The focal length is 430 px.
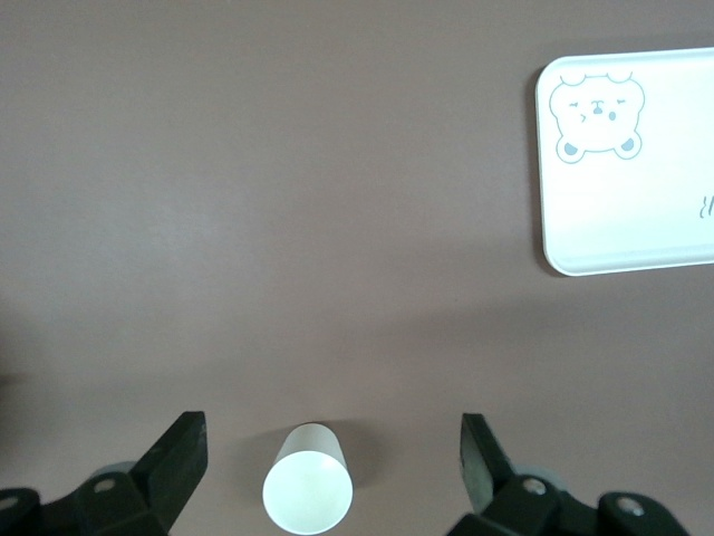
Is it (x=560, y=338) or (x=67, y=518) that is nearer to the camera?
(x=67, y=518)

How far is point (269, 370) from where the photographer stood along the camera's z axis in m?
0.448

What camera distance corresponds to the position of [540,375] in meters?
0.466

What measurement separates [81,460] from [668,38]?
2.461 ft

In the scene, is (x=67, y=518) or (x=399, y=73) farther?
(x=399, y=73)

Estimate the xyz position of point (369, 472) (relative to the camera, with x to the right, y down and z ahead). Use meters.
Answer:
(0.010, 0.215, 0.463)

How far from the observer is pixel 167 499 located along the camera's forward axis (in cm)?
12.2

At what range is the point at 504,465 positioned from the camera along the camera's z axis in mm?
116

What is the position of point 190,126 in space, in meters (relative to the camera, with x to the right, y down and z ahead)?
(-0.168, -0.144, 0.424)

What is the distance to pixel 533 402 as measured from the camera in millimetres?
468

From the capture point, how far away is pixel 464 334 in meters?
0.458

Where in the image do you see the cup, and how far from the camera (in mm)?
[309,491], 374 mm

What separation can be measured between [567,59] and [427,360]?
13.30 inches

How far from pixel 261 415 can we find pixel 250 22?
1.297 feet

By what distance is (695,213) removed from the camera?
18.16 inches

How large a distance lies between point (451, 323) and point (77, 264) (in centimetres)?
38.4

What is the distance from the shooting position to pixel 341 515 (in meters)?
0.375

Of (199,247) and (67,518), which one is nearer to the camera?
(67,518)
